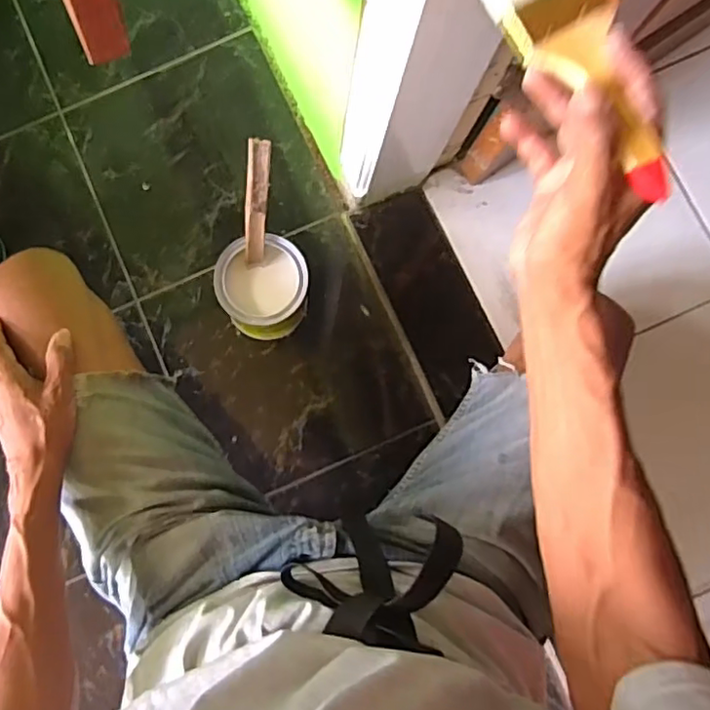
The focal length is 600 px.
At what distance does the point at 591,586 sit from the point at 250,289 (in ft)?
1.47

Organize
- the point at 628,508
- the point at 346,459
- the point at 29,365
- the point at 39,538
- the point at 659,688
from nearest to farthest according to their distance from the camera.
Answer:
the point at 659,688 < the point at 628,508 < the point at 39,538 < the point at 29,365 < the point at 346,459

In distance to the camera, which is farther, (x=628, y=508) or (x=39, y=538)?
(x=39, y=538)

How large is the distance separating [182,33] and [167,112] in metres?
0.12

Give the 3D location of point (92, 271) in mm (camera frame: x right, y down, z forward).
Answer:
(-356, -113, 759)

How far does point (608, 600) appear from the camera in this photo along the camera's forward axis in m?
0.39

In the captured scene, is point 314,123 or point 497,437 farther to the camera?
point 314,123

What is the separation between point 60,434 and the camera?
480 millimetres

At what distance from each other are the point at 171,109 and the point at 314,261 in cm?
29.7

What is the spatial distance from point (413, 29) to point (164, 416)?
1.241 feet

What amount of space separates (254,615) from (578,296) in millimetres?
296

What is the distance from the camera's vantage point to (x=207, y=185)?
793 millimetres

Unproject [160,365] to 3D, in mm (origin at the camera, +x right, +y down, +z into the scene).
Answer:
(-260, 12, 761)

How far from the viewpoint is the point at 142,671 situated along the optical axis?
1.399ft

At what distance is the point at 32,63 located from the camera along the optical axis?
785mm

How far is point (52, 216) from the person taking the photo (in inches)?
30.02

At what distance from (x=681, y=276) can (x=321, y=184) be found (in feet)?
1.48

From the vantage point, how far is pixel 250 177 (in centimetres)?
60.6

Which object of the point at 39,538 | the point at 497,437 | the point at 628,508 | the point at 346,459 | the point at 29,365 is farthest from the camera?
the point at 346,459

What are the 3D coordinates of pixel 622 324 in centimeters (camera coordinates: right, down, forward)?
(27.5, -3.6, 69.2)

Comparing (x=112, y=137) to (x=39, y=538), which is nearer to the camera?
(x=39, y=538)

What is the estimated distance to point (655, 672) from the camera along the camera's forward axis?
356mm

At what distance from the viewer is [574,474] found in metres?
0.40
